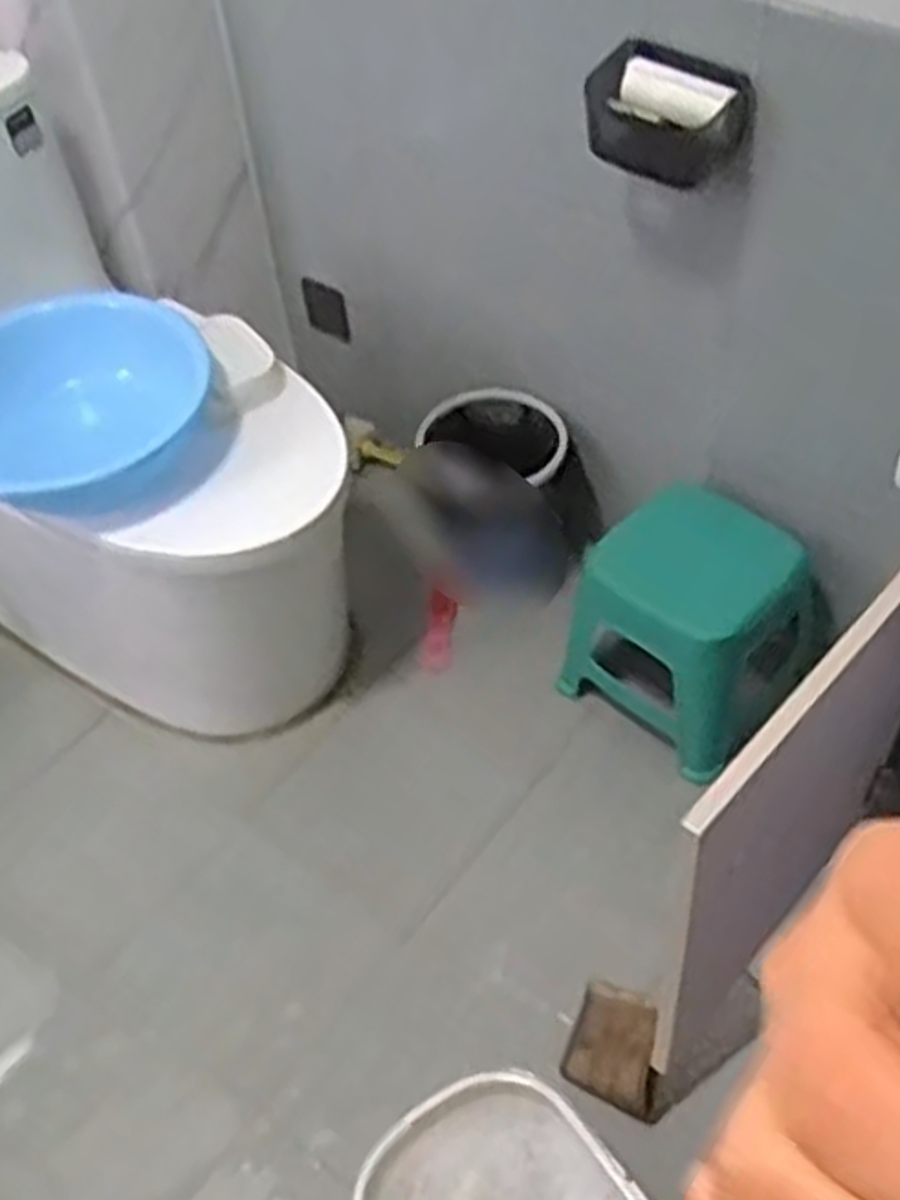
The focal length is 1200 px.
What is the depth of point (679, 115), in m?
1.179
